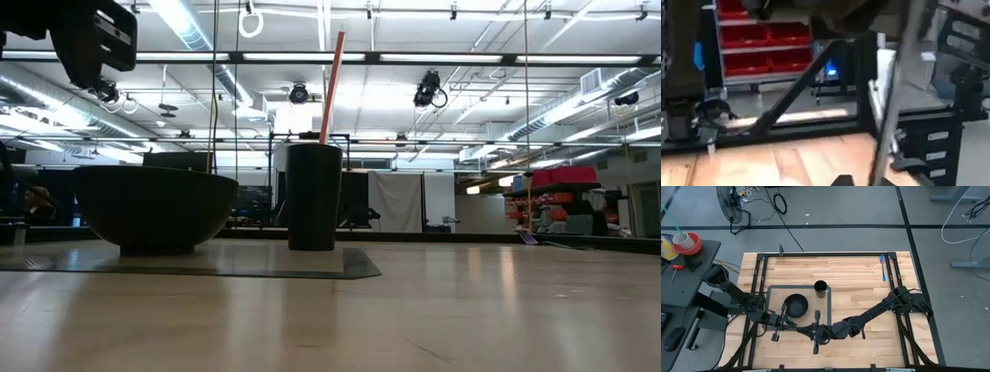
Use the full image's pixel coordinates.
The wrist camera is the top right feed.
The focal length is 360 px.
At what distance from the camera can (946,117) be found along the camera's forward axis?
0.78m

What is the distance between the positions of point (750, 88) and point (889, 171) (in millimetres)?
4412

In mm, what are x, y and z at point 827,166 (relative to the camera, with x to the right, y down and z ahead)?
(3, 124, 598)

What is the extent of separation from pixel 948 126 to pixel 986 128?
9.298ft

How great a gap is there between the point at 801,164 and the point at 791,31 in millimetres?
4419

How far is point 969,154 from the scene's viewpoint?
9.064 ft

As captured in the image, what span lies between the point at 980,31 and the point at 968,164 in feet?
8.59

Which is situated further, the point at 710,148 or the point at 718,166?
the point at 710,148

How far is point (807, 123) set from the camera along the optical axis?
0.77 metres

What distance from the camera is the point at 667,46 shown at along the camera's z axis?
599 millimetres

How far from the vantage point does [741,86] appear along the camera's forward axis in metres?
4.79

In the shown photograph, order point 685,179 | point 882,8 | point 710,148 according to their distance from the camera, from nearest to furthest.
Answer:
point 882,8
point 685,179
point 710,148

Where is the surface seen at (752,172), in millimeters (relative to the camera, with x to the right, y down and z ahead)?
(-121, 131, 589)

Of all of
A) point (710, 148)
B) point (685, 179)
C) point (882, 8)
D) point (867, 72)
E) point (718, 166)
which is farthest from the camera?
point (867, 72)

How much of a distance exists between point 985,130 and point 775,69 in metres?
2.78

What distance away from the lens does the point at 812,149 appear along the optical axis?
0.67 metres

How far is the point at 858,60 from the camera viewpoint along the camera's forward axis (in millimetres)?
722

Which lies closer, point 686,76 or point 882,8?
point 882,8

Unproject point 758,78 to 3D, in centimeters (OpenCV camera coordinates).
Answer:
(-89.1, -18.1, 484.0)

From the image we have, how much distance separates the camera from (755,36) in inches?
188.12

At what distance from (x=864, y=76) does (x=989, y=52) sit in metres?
0.52

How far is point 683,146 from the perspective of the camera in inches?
26.13

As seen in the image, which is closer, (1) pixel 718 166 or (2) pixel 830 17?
(2) pixel 830 17
